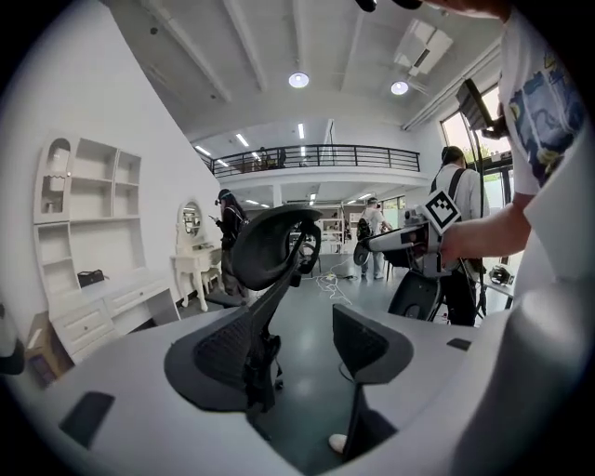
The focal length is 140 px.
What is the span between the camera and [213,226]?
245.9 cm

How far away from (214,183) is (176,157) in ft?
3.414

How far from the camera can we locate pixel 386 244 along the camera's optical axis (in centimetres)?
25.0

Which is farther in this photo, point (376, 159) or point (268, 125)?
point (268, 125)

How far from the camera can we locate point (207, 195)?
7.634 feet

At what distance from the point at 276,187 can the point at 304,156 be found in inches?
60.52

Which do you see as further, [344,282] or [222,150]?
[222,150]

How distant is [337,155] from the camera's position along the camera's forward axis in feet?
13.959

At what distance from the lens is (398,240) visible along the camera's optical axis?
0.235m

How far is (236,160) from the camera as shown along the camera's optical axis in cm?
456.6

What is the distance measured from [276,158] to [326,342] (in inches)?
212.13

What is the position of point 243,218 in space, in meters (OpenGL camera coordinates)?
(-0.712, 0.255, -1.814)

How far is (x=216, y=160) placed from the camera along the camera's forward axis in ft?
15.098

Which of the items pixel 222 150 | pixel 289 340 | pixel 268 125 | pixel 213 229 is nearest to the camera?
pixel 289 340

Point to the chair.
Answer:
[274,246]

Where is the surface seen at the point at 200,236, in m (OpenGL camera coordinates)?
(-1.584, 0.005, -2.065)

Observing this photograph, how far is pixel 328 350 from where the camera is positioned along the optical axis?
101.2 centimetres

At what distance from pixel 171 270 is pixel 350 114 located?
670.3cm
